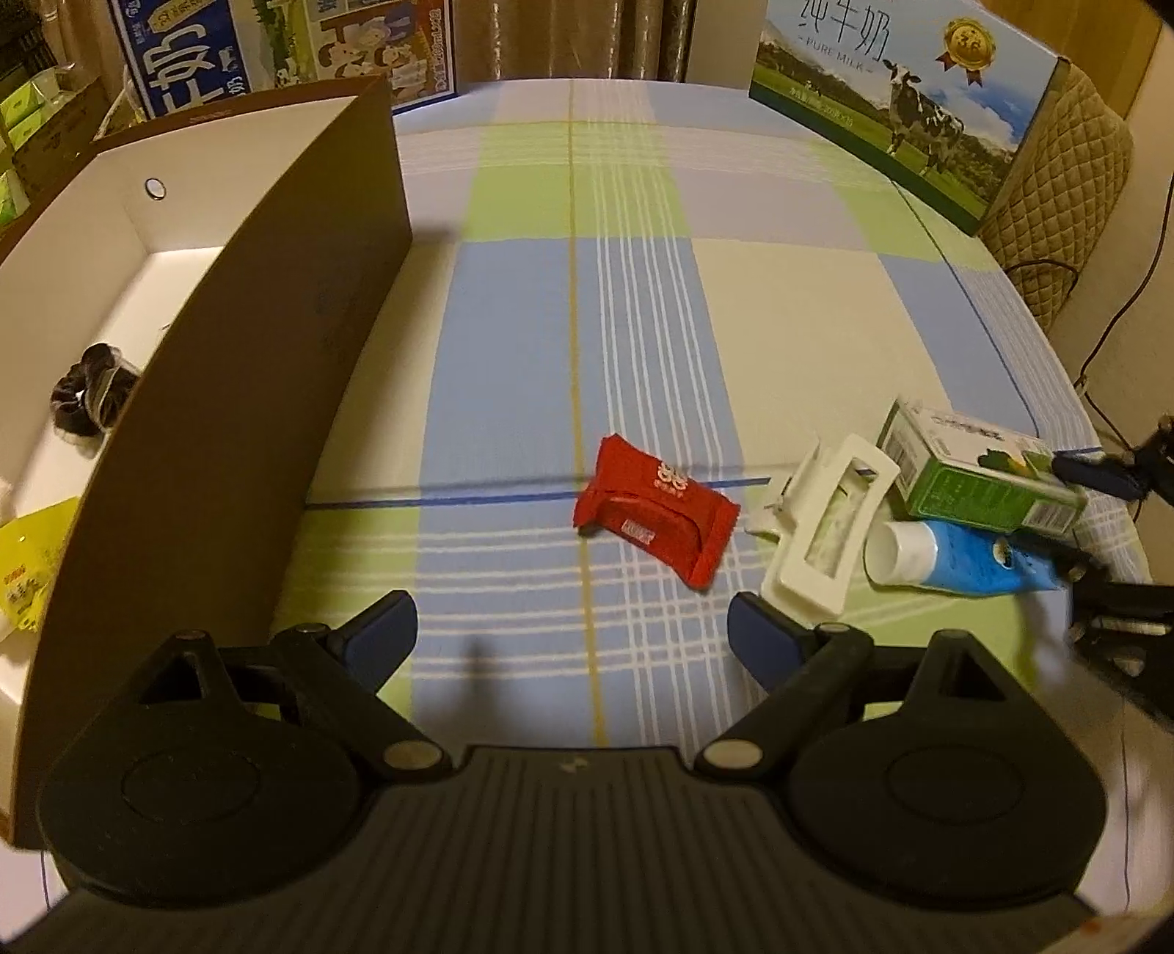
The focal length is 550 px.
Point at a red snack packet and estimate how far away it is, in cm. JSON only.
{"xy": [670, 514], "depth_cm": 20.6}
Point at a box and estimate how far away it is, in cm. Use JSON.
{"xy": [968, 472], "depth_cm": 18.5}
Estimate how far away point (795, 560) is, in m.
0.191
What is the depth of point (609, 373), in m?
0.262
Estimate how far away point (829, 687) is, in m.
0.074
